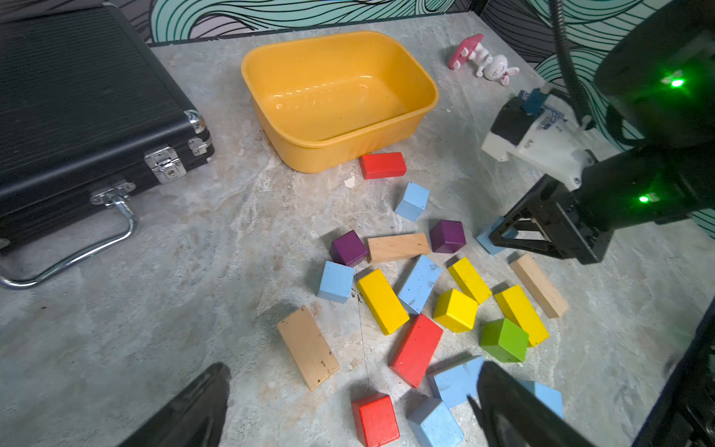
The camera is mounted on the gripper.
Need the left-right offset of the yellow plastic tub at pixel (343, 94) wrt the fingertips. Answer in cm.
left 1.4

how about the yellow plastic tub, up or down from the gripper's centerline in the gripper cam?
up

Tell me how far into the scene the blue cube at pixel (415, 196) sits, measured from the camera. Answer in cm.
31.0

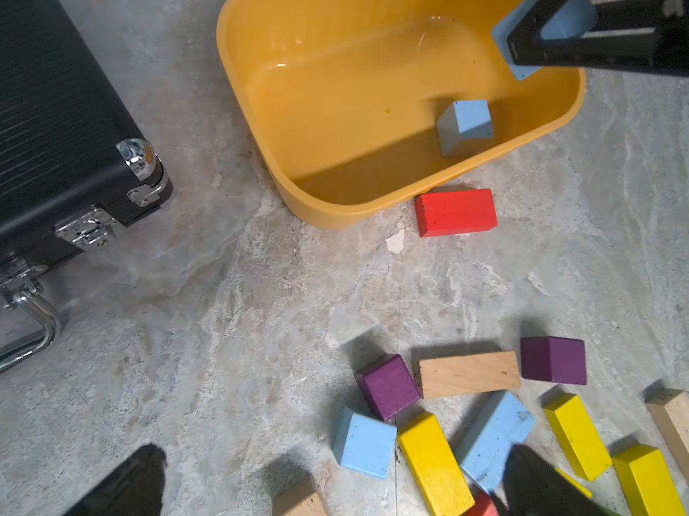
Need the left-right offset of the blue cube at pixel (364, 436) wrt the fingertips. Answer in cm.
right 1.9

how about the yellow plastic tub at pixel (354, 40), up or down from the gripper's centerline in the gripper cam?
up

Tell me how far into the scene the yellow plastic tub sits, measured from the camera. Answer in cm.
29.6

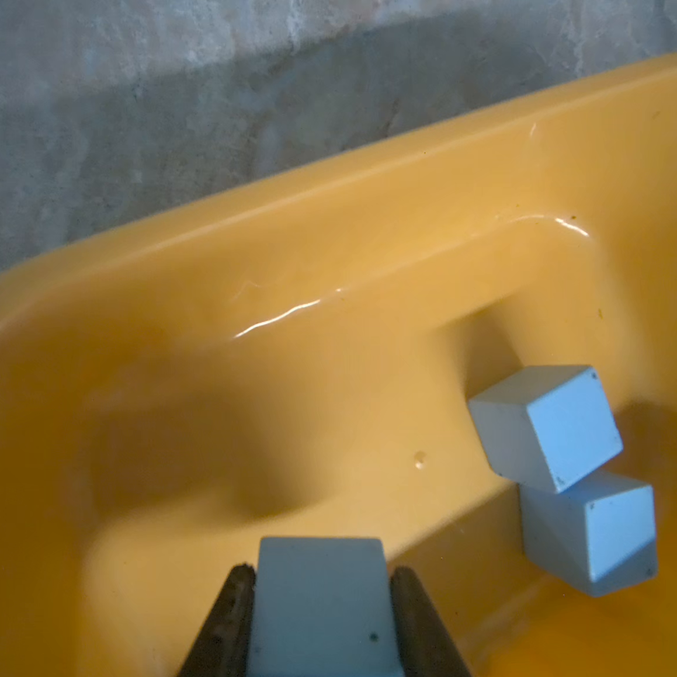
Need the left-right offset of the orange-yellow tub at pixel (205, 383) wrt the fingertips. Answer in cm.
left 3.7

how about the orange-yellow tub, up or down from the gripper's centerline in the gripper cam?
up

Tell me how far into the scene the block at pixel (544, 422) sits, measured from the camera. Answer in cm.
12.7

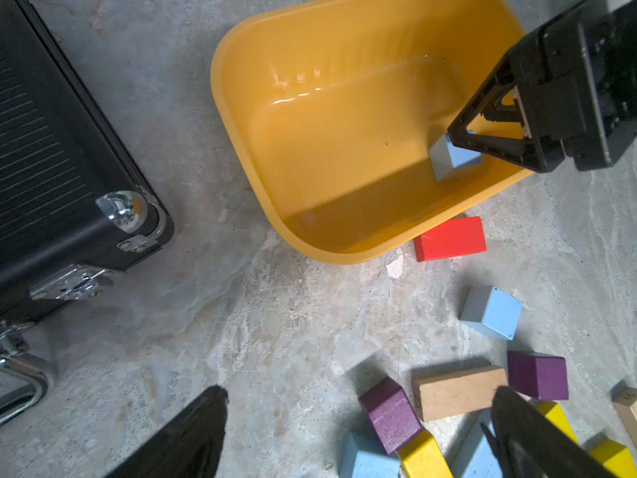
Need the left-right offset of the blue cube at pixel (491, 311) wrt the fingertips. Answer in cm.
right 10.3

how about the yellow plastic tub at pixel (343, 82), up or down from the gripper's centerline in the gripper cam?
up

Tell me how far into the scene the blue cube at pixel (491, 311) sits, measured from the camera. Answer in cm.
20.8

